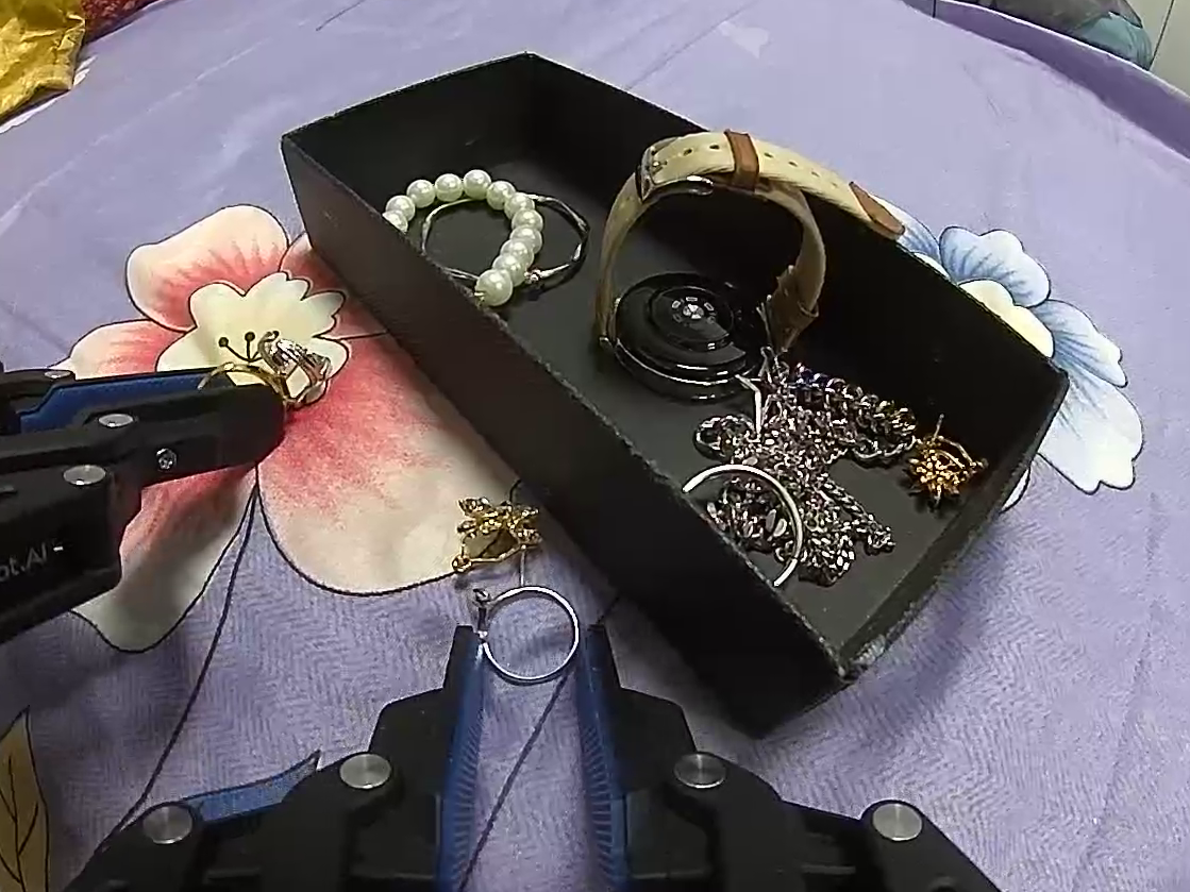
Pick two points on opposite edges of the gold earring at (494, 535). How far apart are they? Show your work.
Actual span ≈ 1.8 cm
Endpoints: (457, 535), (540, 535)
Apparent span = 540 − 457 = 83 px
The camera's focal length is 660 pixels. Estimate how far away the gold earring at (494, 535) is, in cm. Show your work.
Distance = focal length × actual span ÷ apparent span = 660 × 1.8 ÷ 83 = 14.3 cm
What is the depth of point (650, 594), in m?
0.116
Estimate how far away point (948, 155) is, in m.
0.216
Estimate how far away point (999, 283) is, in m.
0.172
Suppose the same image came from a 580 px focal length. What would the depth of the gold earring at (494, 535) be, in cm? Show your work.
Distance = focal length × actual span ÷ apparent span = 580 × 1.8 ÷ 83 = 12.6 cm
